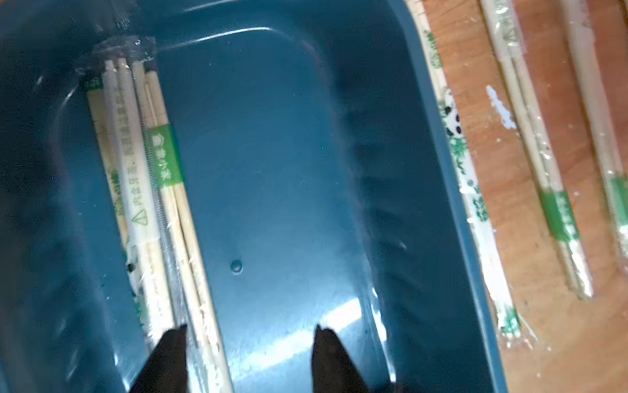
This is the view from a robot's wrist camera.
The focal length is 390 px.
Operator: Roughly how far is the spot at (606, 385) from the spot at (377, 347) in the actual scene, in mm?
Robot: 151
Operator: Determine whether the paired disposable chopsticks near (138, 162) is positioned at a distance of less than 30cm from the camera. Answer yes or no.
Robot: yes
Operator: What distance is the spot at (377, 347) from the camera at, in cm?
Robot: 22.7
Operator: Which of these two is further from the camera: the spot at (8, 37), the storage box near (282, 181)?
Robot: storage box near (282, 181)
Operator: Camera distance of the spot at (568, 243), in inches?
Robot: 10.0
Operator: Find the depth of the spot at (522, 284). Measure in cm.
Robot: 25.2
